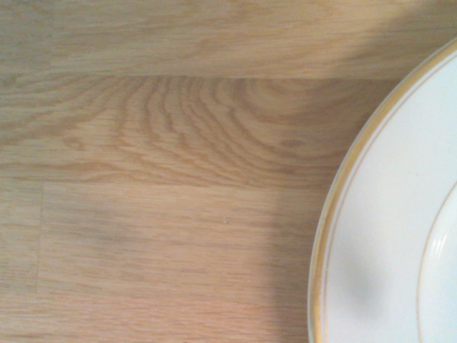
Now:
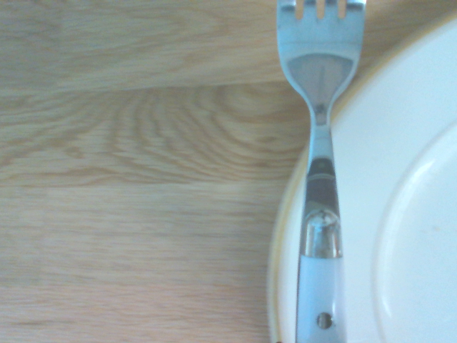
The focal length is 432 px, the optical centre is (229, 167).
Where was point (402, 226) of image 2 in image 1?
[440, 249]
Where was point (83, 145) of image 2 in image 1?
[86, 136]
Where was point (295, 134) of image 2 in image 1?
[326, 140]
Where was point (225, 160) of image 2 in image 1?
[247, 163]
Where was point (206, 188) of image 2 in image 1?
[224, 193]
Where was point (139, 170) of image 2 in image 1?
[150, 168]
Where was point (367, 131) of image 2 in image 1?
[413, 144]
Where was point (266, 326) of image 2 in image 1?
out of view
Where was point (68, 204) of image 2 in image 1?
[65, 202]
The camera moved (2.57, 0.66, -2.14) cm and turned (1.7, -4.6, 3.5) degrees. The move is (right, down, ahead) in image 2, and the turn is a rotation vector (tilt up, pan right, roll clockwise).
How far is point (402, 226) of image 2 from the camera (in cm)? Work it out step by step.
Match in image 1: (440, 249)
Lens distortion: small
Without the rotation = (440, 249) rotated by (-1.7, 4.6, -3.5) degrees = (492, 252)
Disparity in x = 492 − 402 = 90 px
Pixels from centre = 492 − 229 = 263 px
Depth = (focal length × move right − pixels from centre × move ahead) / disparity = (432 × 2.57 − 263 × (-2.14)) / 90 = (1110.24 − (-562.82)) / 90 = 1673.06 / 90 = 18.6 cm
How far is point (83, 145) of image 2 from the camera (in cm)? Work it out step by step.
Match in image 1: (86, 136)
Lens distortion: small
Without the rotation = (86, 136) rotated by (-1.7, 4.6, -3.5) degrees = (123, 157)
Disparity in x = 123 − 83 = 40 px
Pixels from centre = 123 − 229 = -106 px
Depth = (focal length × move right − pixels from centre × move ahead) / disparity = (432 × 2.57 − (-106) × (-2.14)) / 40 = (1110.24 − 226.84) / 40 = 883.4 / 40 = 22.1 cm
